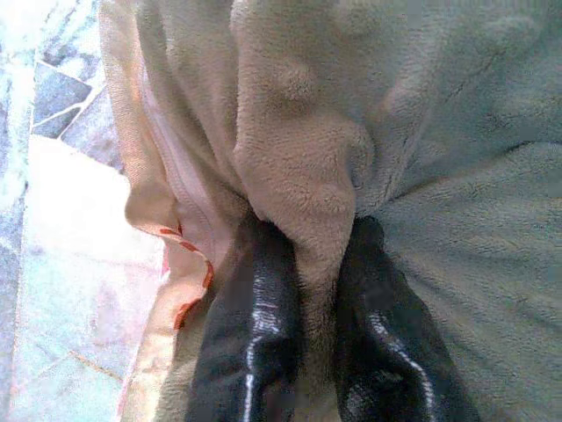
I want the depth gap: how far behind the fabric at x=307, y=177 is point x=74, y=89, in inches? -> 18.3
I want the depth gap: how far behind point x=257, y=87 is point x=156, y=91, in inches? -> 1.3
Which object has the greater depth, point x=264, y=127 or point x=522, y=230? -> point x=522, y=230
i need the depth for point x=361, y=159
I need it in inches. -> 2.9
Find the depth of point x=372, y=218. I need it in inches. -> 3.3
what is distance between the fabric at x=307, y=177 and point x=522, y=230
I need it in inches. -> 2.4
